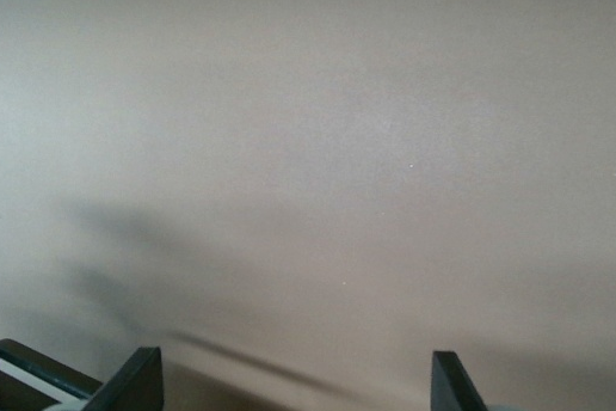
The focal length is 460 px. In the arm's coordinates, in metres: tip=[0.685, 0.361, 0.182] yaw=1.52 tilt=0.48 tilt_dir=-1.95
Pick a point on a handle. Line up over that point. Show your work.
Handle: at (16, 360)
Where the gripper would land: (426, 283)
Error right in the image ≈ -0.224 m
Error up in the image ≈ -0.039 m
Image right, in the arm's axes = (cos(yaw), sin(yaw)) = (cos(1.52), sin(1.52)) = (0.051, 0.999)
Image up, in the arm's axes = (-sin(yaw), cos(yaw)) = (-0.999, 0.051)
Move = error right × image right + error up × image up = -0.224 × (0.051, 0.999) + (-0.039) × (-0.999, 0.051) = (0.028, -0.226) m
Target = tip + move = (0.685, 0.361) + (0.028, -0.226) = (0.713, 0.135) m
Distance to move = √(0.028² + (-0.226)²) = 0.228 m
Lined up before the move (within 0.02 m)? 0.228 ≥ 0.02, so no
